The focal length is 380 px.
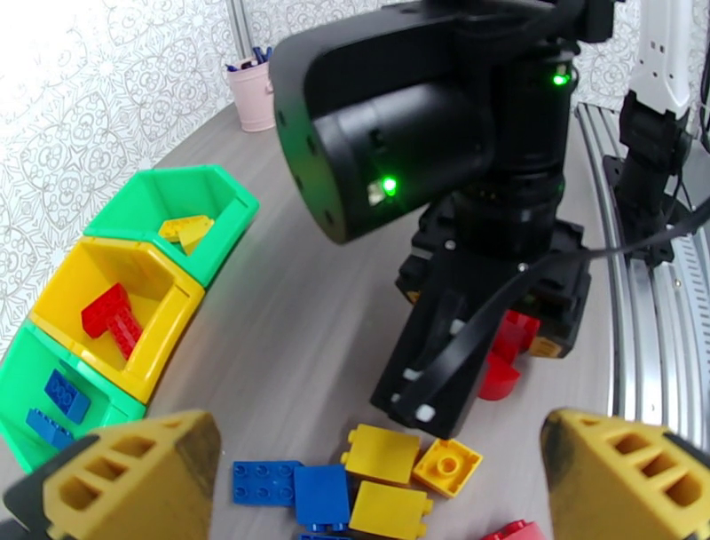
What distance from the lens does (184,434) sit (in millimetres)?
73

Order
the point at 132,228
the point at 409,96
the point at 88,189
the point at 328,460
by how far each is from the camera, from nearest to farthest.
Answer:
the point at 409,96
the point at 328,460
the point at 132,228
the point at 88,189

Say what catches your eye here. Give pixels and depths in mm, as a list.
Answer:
- pink pen cup [248,90]: 532 mm

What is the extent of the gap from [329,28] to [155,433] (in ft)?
0.40

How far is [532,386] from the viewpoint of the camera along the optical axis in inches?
9.55

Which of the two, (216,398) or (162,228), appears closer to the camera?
(216,398)

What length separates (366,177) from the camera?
9.8cm

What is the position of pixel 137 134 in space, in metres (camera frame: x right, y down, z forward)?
(-0.430, -0.227, 0.546)

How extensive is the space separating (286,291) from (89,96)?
1.636ft

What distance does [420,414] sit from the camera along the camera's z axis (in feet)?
0.49

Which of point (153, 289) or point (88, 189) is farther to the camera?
point (88, 189)

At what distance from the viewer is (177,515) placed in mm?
62

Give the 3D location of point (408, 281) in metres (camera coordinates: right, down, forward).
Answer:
(0.023, 0.014, 0.227)

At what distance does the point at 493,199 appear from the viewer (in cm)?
15.5

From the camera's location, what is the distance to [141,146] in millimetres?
564

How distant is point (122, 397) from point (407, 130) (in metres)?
0.27

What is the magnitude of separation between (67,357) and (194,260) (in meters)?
0.15

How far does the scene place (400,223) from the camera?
381 mm
